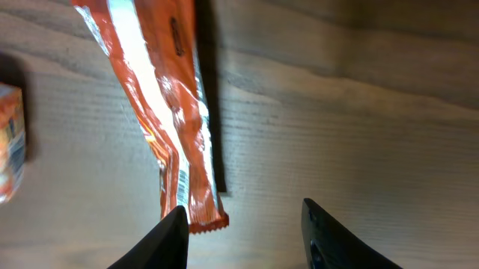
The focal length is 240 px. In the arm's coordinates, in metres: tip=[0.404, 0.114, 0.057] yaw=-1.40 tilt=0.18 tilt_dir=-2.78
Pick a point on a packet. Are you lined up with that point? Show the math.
Packet: pixel (12, 125)
Spot straight below the gripper: (234, 126)
Error right in the image ≈ -0.120 m
Error up in the image ≈ 0.012 m
Image right, in the arm's axes = (cos(yaw), sin(yaw)) = (cos(-1.40), sin(-1.40)) = (0.170, -0.985)
Image up, in the arm's axes = (-sin(yaw), cos(yaw)) = (0.985, 0.170)
Move = error right × image right + error up × image up = -0.120 × (0.170, -0.985) + 0.012 × (0.985, 0.170) = (-0.009, 0.120) m
Goal = tip + move = (0.404, 0.114) + (-0.009, 0.120) = (0.395, 0.234) m
Length of the move = √((-0.009)² + 0.120²) = 0.120 m
Lined up (within 0.02 m)? 0.120 ≥ 0.02, so no
